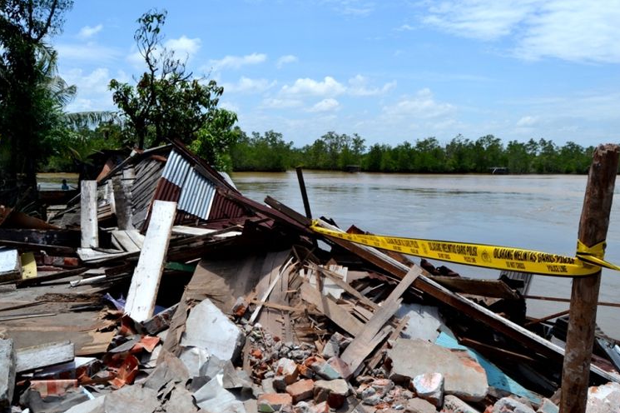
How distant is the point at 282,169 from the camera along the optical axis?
7594 centimetres

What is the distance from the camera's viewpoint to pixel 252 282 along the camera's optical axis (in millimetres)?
5955

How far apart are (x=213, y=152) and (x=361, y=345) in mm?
16453

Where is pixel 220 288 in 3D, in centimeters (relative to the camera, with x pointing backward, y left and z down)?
(-587, 110, 101)

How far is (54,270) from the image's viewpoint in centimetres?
798

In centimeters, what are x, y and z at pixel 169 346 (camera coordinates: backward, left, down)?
(-487, 144, 143)

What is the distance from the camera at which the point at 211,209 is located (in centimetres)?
1017

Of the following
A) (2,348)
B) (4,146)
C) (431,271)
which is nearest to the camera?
(2,348)

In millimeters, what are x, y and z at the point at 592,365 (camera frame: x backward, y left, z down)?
(-5050, -2985, 1678)

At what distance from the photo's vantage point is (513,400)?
4085 millimetres

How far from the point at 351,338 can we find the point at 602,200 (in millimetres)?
2781

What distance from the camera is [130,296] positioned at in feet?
19.3

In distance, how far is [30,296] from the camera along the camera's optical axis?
6744 millimetres

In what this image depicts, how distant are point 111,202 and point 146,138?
13.5 meters

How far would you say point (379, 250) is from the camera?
6183 mm

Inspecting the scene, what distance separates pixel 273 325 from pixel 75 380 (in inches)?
78.6

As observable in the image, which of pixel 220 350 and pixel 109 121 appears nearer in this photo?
pixel 220 350

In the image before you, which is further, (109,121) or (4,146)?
(109,121)

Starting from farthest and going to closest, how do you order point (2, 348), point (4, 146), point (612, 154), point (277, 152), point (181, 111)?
point (277, 152), point (181, 111), point (4, 146), point (2, 348), point (612, 154)

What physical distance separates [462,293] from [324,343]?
5.91ft

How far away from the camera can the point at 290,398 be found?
13.7ft

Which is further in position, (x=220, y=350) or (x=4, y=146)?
(x=4, y=146)

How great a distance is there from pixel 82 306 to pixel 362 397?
159 inches
